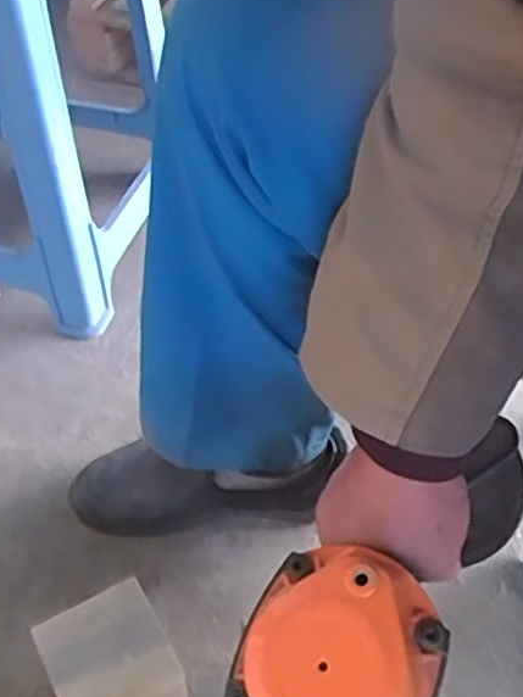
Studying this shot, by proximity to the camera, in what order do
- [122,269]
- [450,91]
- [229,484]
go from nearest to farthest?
[450,91]
[229,484]
[122,269]

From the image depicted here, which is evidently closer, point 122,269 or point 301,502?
point 301,502

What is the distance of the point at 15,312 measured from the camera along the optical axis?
2.917ft

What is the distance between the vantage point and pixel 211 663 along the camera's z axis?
0.644 m

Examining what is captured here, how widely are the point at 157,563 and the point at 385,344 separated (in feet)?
1.323

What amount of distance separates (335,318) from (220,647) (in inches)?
15.10

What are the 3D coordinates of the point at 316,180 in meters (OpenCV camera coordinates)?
(0.031, -0.097, 0.425)

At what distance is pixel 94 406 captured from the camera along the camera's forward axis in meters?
0.809

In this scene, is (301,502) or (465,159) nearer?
(465,159)

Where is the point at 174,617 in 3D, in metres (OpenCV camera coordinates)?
(-0.079, 0.243, 0.655)

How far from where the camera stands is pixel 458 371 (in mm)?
390

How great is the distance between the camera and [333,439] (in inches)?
26.93

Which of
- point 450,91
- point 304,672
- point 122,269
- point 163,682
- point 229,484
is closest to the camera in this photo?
point 450,91

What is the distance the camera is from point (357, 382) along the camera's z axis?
0.407m

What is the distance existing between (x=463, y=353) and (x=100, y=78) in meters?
1.040

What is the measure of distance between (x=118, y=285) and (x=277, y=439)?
0.387 metres

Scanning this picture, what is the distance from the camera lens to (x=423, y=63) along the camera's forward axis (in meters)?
0.339

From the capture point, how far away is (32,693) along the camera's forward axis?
2.006 feet

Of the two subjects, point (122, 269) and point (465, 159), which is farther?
point (122, 269)

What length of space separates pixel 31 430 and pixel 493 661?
504mm

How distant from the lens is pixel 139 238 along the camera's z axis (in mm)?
927

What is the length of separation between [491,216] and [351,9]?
146 mm

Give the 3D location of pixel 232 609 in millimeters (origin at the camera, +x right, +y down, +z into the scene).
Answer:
(-28, 240, 669)
